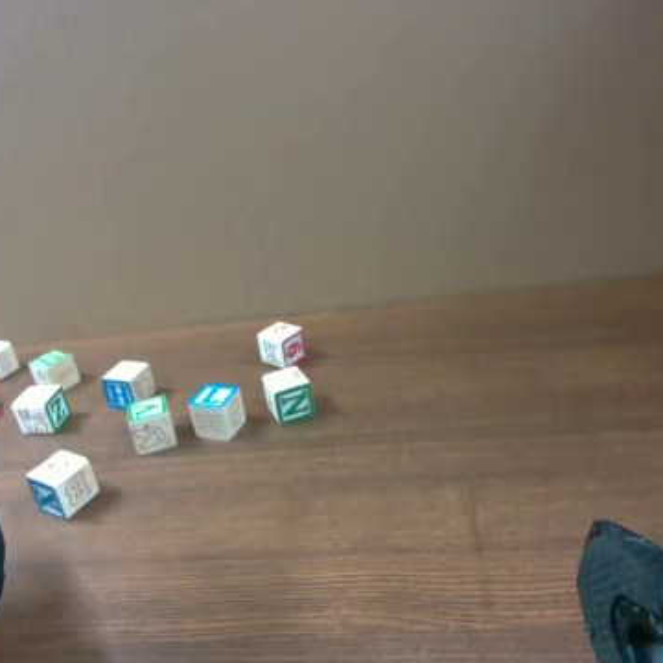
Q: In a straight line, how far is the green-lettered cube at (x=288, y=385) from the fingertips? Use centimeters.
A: Approximately 35.6 cm.
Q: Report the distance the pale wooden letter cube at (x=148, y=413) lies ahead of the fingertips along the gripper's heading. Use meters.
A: Roughly 0.305 m.
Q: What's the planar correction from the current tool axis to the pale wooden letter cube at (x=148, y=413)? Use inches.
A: It's 4.3 in to the left and 6.7 in down.
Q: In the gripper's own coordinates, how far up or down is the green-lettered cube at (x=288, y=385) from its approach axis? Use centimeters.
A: The TCP, moving up or down in gripper coordinates to center on the green-lettered cube at (x=288, y=385), needs to go 15.5 cm down.
